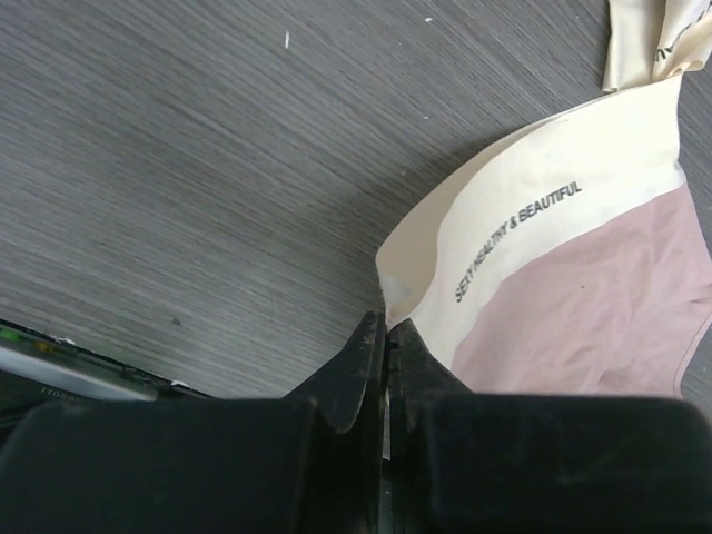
At what distance from the camera does point (336, 152) appear? Roughly is fine.
Answer: 236 mm.
From this vantage point, how far off is point (392, 158)? Roughly is fine.
Answer: 244 mm.
which is nearer, point (345, 190) or point (184, 427)
Answer: Point (184, 427).
Is point (57, 98) farther from the camera than point (178, 318), or is it the other way around?
Answer: Point (178, 318).
In this picture, how far from the camera is point (468, 288)? Roughly is fine.
Answer: 259 mm.
